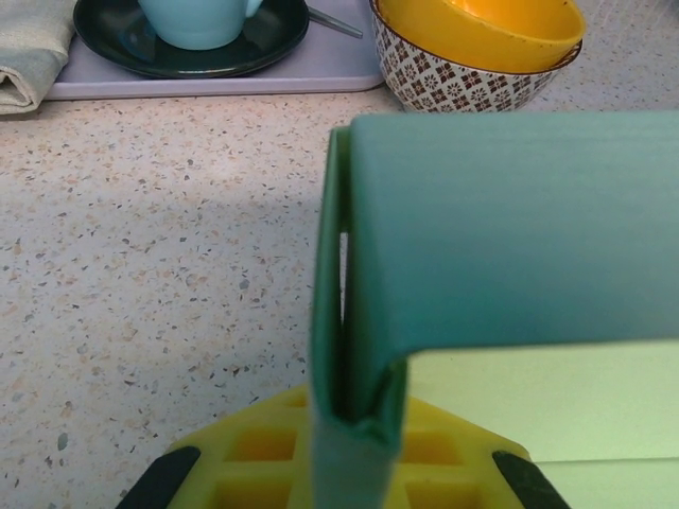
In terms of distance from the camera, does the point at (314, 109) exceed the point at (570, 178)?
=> yes
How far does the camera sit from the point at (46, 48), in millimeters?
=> 243
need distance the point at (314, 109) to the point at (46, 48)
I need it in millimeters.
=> 163
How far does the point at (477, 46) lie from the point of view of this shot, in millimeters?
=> 184
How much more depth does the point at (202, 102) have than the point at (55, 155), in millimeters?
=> 36
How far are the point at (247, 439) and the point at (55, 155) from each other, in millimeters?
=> 218
